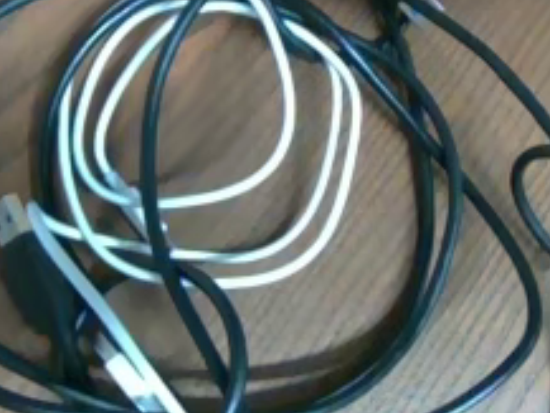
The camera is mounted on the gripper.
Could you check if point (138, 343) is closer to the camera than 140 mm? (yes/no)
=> No.
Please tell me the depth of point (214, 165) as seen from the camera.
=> 274 mm.
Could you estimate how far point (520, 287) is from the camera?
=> 284 mm.
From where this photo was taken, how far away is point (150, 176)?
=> 255 mm.
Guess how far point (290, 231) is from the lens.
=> 272 mm.
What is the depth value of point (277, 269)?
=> 268 mm.
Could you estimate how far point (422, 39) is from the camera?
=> 300 mm.
